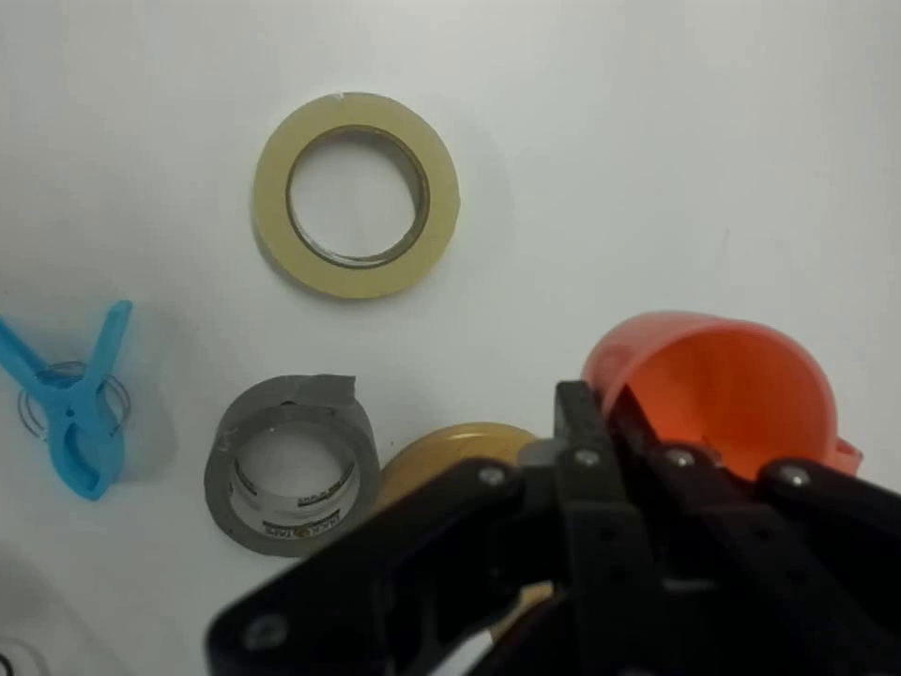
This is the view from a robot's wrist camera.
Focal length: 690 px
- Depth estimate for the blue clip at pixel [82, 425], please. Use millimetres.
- 402 mm
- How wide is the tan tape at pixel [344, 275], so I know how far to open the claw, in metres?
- 0.117 m
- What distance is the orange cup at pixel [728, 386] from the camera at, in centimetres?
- 20.0 cm
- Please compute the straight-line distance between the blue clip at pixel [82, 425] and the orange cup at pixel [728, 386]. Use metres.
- 0.363 m
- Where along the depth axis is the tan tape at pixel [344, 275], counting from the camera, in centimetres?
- 40.9 cm
